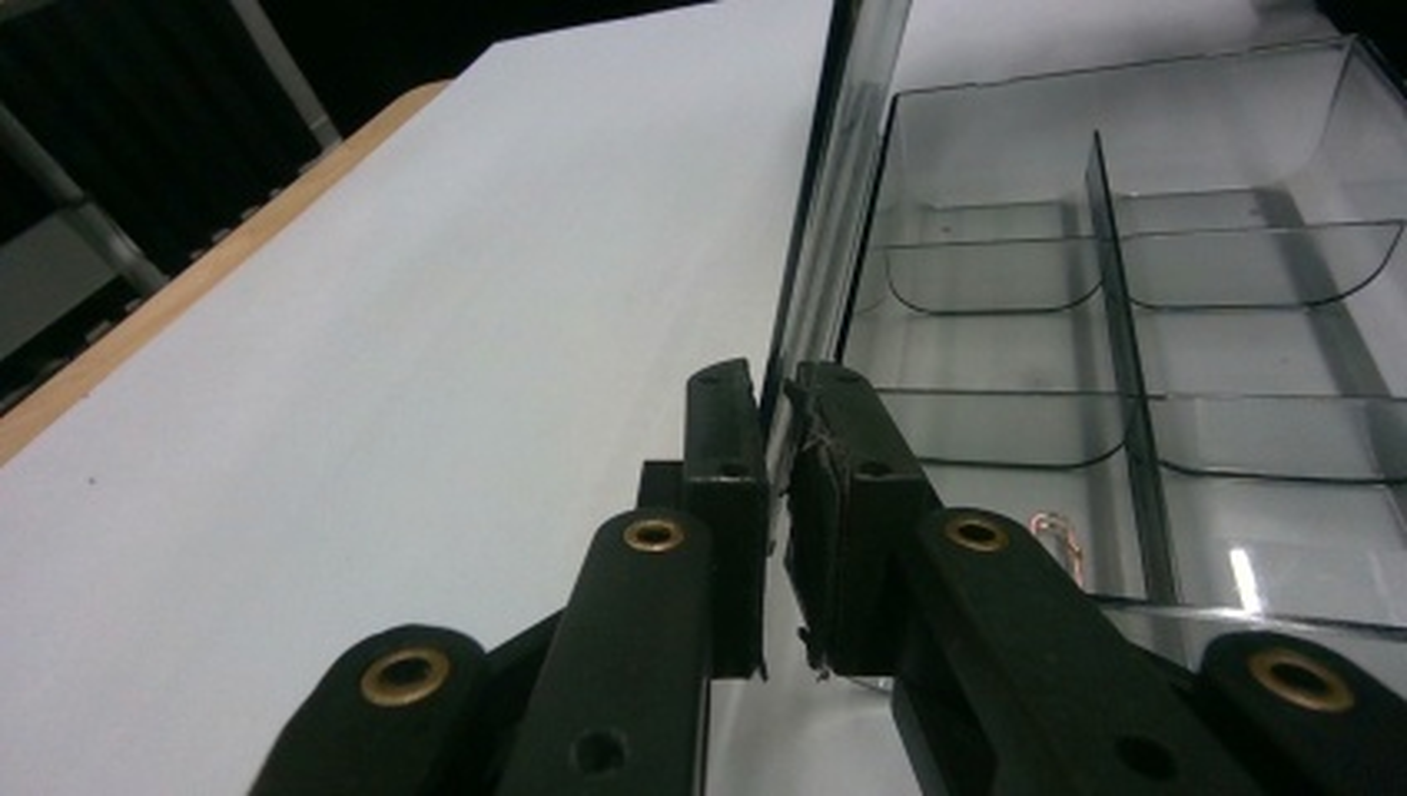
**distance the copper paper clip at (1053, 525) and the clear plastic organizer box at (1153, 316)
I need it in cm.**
7.8 centimeters

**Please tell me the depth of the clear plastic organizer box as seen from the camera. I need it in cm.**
19.8 centimeters

